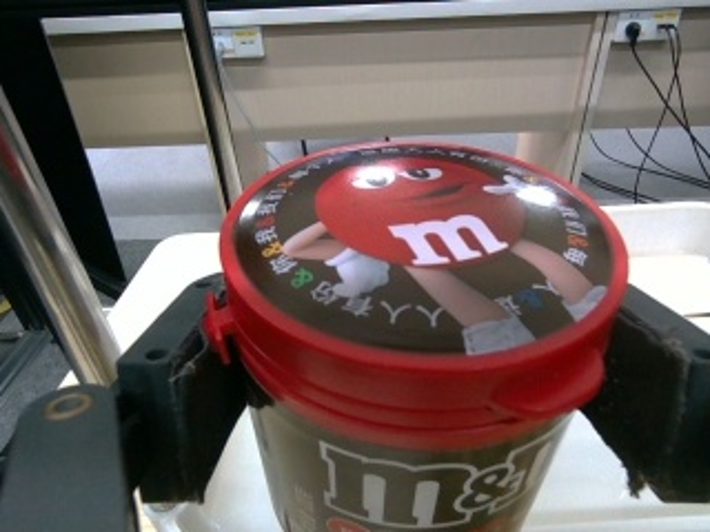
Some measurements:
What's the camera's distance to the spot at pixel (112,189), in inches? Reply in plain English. The estimated depth of the spot at pixel (112,189) from the camera is 85.1 inches.
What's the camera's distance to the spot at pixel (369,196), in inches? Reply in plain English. The estimated depth of the spot at pixel (369,196) from the camera is 3.3 inches.
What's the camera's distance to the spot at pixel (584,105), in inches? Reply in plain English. The estimated depth of the spot at pixel (584,105) from the camera is 59.3 inches.
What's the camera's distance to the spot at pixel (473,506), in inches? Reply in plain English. The estimated depth of the spot at pixel (473,506) from the camera is 2.8 inches.
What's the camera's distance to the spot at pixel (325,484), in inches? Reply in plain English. The estimated depth of the spot at pixel (325,484) from the camera is 2.9 inches.
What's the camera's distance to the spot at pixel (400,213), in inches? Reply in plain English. The estimated depth of the spot at pixel (400,213) from the camera is 3.1 inches.
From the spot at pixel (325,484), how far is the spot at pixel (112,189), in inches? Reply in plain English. The segment joining the spot at pixel (325,484) and the spot at pixel (112,189) has a length of 93.7 inches.
